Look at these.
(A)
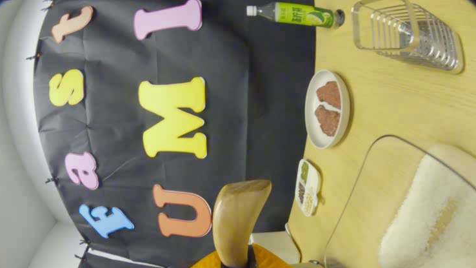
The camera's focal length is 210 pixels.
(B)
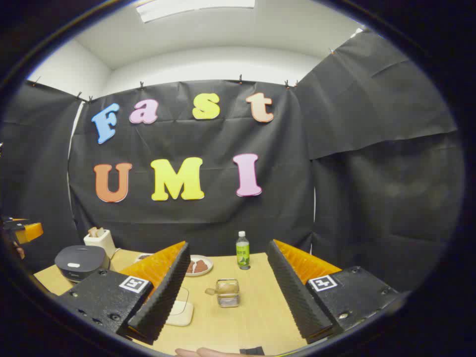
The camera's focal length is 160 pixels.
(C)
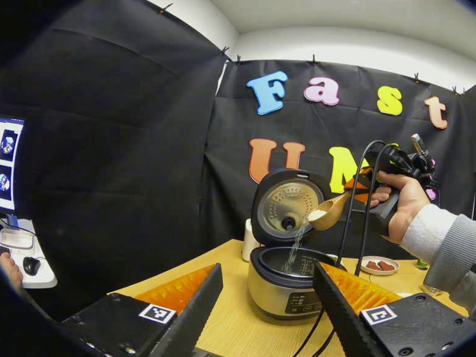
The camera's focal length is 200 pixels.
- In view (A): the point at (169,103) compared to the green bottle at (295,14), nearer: the green bottle at (295,14)
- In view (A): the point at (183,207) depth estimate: 0.87 metres
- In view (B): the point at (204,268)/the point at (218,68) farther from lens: the point at (218,68)
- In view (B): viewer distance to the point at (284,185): 1.03 metres
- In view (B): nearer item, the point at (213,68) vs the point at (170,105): the point at (170,105)
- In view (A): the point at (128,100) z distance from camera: 0.77 metres
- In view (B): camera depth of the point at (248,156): 1.03 metres
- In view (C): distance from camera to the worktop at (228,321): 0.33 metres
